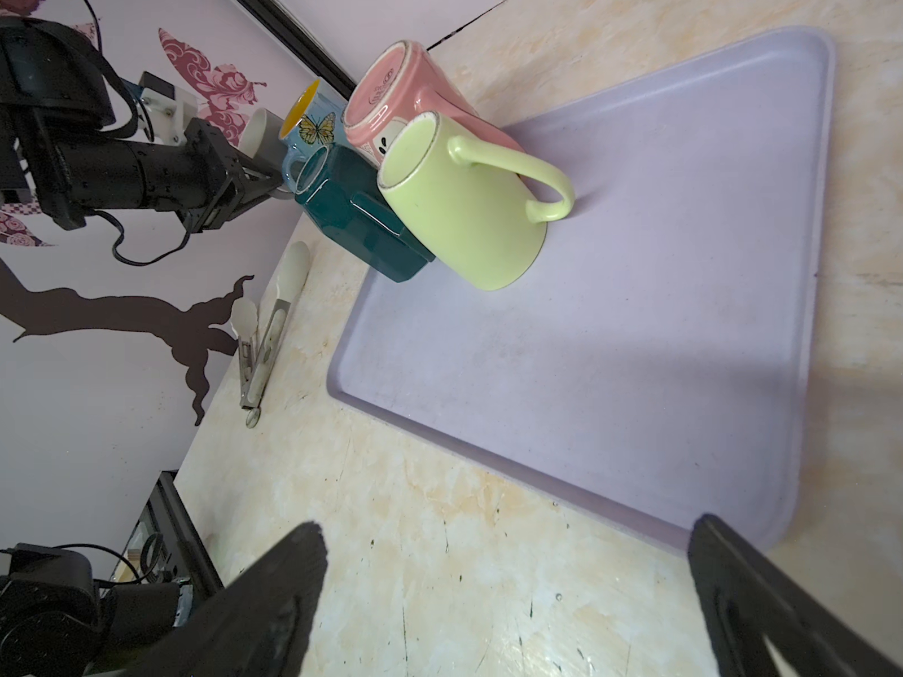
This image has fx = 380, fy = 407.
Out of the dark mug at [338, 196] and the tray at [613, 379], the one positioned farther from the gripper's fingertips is the dark mug.
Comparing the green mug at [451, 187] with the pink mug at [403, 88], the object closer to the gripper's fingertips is the green mug.
